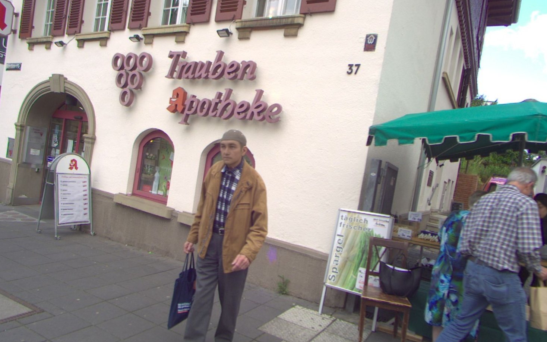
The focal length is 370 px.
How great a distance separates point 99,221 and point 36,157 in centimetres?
336

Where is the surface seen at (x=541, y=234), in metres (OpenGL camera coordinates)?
(1.85, -0.43, -2.61)

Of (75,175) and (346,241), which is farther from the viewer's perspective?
(75,175)

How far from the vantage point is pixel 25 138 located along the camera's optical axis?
8.41 meters

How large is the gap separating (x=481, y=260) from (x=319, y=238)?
2075mm

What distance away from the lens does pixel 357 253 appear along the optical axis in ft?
13.6

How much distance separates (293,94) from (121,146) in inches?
138

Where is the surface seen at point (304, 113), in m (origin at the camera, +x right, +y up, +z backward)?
(0.40, 0.71, -4.83)

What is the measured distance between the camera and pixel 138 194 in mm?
6458

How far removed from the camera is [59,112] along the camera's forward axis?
865 cm

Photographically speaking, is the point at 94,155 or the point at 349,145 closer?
the point at 349,145

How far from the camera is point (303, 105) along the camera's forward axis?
15.9 feet

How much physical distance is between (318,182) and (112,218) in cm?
399

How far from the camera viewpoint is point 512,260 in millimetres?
2704

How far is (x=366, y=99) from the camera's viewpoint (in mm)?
4445

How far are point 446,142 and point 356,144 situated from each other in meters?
1.35

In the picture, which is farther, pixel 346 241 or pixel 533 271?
pixel 346 241

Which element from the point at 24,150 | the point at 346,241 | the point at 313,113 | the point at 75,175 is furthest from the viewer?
the point at 24,150

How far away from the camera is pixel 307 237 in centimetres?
470

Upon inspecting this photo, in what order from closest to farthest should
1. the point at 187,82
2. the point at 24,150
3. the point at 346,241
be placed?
the point at 346,241
the point at 187,82
the point at 24,150

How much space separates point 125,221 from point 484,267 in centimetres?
550

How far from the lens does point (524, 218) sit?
8.86 ft

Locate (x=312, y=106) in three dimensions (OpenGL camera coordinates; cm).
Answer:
(50, 80, -479)
